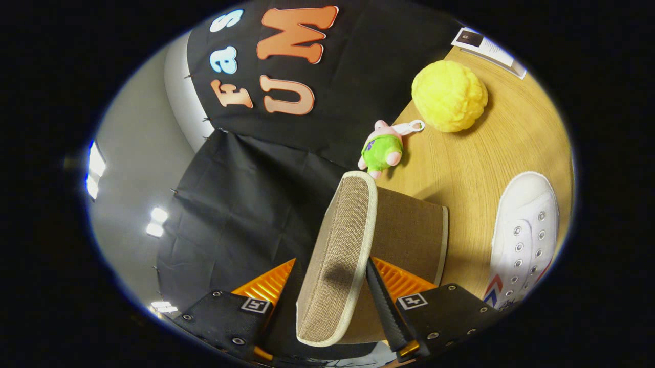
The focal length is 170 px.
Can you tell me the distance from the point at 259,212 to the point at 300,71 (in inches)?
36.11

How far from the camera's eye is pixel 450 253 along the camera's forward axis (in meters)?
0.20

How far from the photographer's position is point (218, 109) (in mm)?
950

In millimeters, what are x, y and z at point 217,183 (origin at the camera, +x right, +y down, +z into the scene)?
(-849, -63, 1034)

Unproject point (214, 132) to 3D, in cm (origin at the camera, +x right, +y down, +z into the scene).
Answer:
(-113.6, -64.3, 123.3)

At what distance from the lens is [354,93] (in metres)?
0.62

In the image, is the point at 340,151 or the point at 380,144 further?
the point at 340,151

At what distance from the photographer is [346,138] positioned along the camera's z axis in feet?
3.22

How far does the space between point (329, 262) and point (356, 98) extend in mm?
770

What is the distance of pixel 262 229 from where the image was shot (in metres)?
0.92

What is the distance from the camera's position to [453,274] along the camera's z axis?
16.7 centimetres

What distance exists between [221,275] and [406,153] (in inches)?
47.84

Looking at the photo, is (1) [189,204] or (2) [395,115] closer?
(2) [395,115]

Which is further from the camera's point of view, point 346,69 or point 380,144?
point 346,69

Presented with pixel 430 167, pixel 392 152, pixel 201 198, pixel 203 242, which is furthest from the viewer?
pixel 201 198

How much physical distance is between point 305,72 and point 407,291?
0.83 metres

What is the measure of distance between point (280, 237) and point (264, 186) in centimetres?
39.1

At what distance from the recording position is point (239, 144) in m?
1.17

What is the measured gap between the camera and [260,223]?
36.92 inches

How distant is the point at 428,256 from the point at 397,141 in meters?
0.35

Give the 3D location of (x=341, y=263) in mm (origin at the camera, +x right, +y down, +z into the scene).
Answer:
(8, 69, 126)

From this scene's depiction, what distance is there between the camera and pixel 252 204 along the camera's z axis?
3.228 ft

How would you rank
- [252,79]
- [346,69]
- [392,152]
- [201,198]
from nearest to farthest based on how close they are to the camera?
[392,152] → [346,69] → [252,79] → [201,198]
